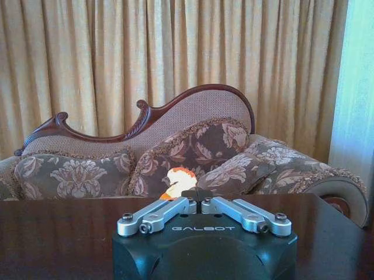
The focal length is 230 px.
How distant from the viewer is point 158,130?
1.601 meters

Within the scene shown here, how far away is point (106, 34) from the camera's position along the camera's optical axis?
199.4 centimetres

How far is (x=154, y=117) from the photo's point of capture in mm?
1640

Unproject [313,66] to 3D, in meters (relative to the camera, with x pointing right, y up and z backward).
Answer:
(1.241, 0.722, -2.186)

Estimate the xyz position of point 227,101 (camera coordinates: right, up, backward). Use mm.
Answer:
(295, 282, -1595)

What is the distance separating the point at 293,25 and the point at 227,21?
607 millimetres

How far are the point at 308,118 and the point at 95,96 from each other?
6.788ft

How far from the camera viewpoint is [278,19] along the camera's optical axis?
6.795ft

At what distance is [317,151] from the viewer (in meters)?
2.342

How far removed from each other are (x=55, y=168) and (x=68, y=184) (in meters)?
0.122

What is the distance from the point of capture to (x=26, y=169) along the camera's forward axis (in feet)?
4.352

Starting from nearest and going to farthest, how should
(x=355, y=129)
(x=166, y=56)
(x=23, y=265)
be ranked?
(x=23, y=265)
(x=355, y=129)
(x=166, y=56)

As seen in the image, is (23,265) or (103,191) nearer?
(23,265)

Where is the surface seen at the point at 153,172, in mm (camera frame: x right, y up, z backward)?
(-182, -184, -1367)

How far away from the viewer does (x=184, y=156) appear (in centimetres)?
138.8

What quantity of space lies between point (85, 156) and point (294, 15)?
6.974 feet

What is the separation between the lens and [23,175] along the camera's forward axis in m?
1.319

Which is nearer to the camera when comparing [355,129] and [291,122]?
[355,129]

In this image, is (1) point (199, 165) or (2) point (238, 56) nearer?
(1) point (199, 165)

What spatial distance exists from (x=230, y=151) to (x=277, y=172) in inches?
15.74

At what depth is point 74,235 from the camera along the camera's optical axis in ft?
1.179

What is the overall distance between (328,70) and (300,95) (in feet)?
1.086

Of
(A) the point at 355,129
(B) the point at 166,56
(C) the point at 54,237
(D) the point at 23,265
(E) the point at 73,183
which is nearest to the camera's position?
(D) the point at 23,265
